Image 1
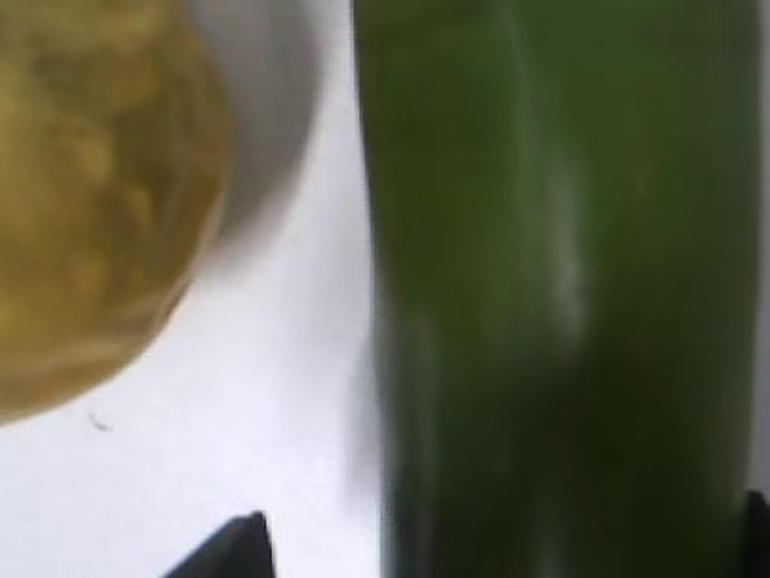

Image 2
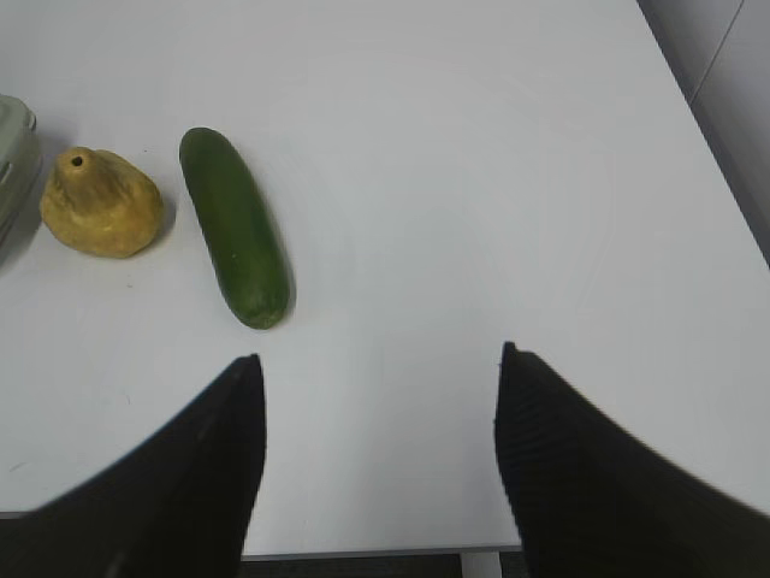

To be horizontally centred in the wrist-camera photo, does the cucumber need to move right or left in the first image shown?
Left.
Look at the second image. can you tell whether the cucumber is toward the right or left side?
Left.
